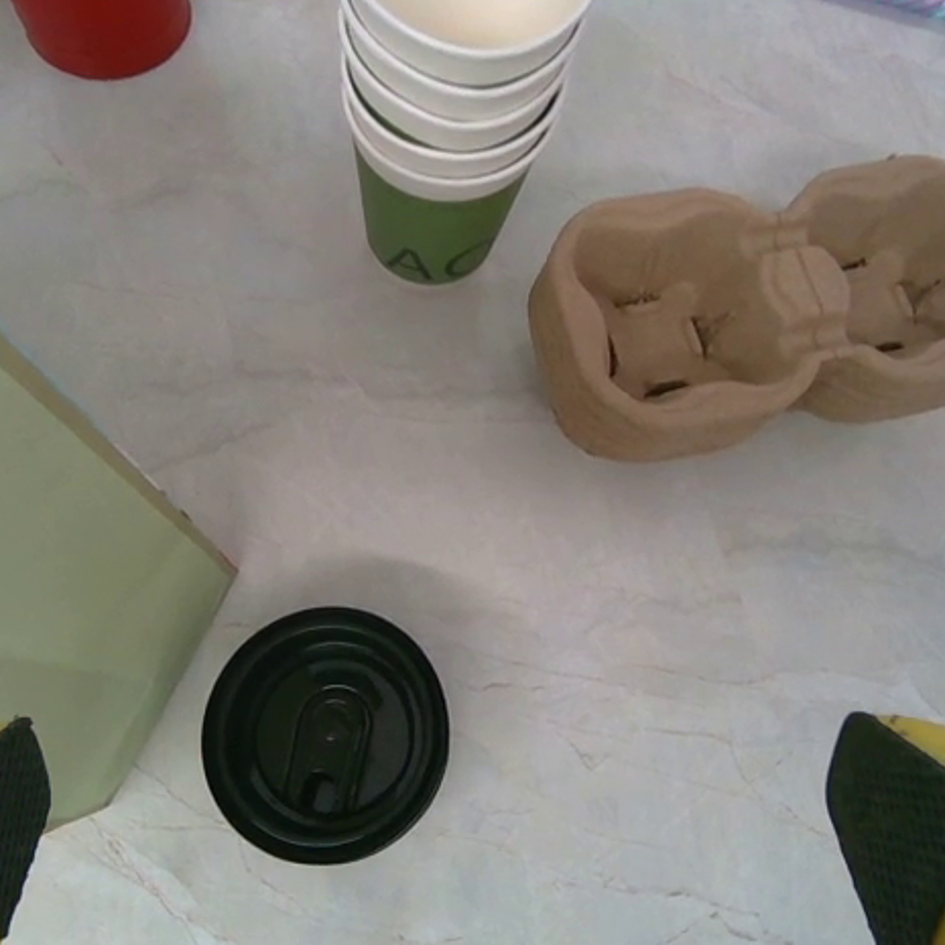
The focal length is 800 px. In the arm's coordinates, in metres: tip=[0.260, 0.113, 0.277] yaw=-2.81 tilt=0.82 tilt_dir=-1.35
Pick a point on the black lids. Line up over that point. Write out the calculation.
Black lids: at (326, 732)
Going straight down, the gripper lands at: (366, 757)
Gap right in the picture ≈ -0.015 m
Gap up in the picture ≈ 0.009 m
Picture right, in the arm's axes = (cos(yaw), sin(yaw)) = (cos(-2.81), sin(-2.81)) = (-0.946, -0.326)
Picture up, in the arm's axes = (-sin(yaw), cos(yaw)) = (0.326, -0.946)
Move = gap right * picture right + gap up * picture up = -0.015 * (-0.946, -0.326) + 0.009 * (0.326, -0.946) = (0.017, -0.004) m
Goal = tip + move = (0.260, 0.113) + (0.017, -0.004) = (0.277, 0.109) m
Length of the move = sqrt(0.017^2 + (-0.004)^2) = 0.017 m
Lined up before moving (within 0.02 m)? 0.017 < 0.02, so yes
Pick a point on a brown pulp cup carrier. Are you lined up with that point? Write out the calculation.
Brown pulp cup carrier: at (789, 305)
Going straight down, the gripper lands at: (366, 757)
Gap right in the picture ≈ 0.168 m
Gap up in the picture ≈ 0.172 m
Picture right, in the arm's axes = (cos(yaw), sin(yaw)) = (cos(-2.81), sin(-2.81)) = (-0.946, -0.326)
Picture up, in the arm's axes = (-sin(yaw), cos(yaw)) = (0.326, -0.946)
Move = gap right * picture right + gap up * picture up = 0.168 * (-0.946, -0.326) + 0.172 * (0.326, -0.946) = (-0.103, -0.217) m
Goal = tip + move = (0.260, 0.113) + (-0.103, -0.217) = (0.157, -0.104) m
Length of the move = sqrt((-0.103)^2 + (-0.217)^2) = 0.240 m
Lined up (within 0.02 m)? 0.240 >= 0.02, so no
